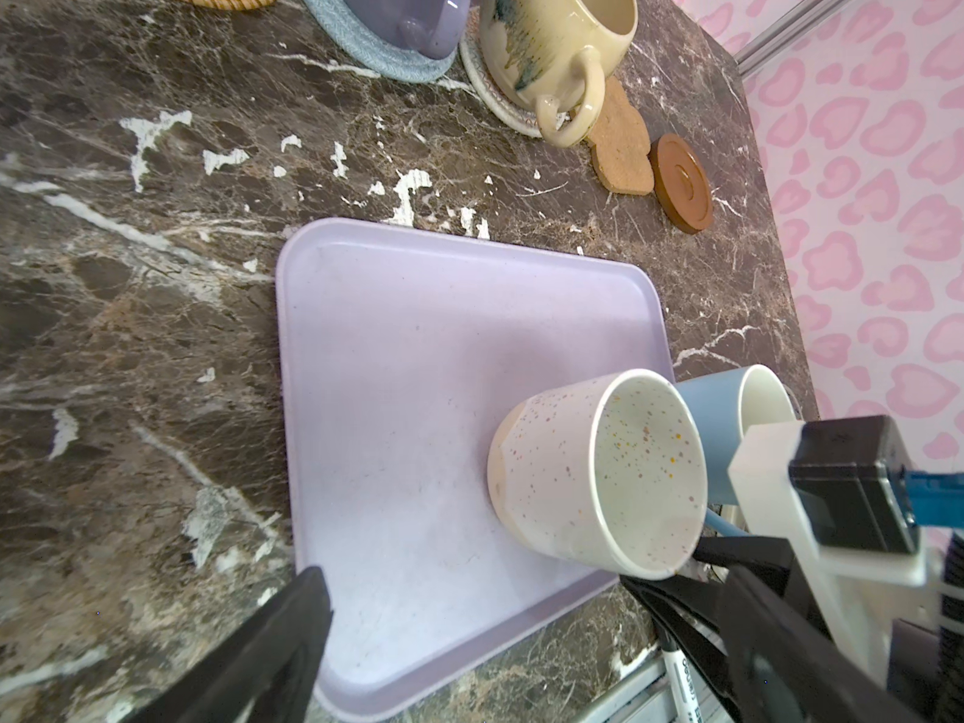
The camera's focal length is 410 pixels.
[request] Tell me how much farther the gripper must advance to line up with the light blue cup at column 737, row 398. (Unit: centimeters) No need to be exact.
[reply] 14 centimeters
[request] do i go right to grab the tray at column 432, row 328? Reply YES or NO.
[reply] NO
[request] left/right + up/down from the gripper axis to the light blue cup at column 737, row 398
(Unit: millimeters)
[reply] 128 millimeters right; 40 millimeters down
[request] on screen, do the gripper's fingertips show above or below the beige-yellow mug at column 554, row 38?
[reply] below
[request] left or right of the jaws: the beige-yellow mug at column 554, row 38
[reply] right
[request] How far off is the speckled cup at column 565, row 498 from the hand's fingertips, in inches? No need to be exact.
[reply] 4 inches
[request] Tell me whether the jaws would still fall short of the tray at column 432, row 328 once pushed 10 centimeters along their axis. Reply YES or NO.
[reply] YES
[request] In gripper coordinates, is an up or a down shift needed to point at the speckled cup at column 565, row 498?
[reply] down
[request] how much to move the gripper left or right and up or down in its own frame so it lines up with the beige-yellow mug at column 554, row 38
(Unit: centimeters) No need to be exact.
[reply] 3 centimeters right; 14 centimeters up
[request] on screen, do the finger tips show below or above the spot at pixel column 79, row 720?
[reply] above
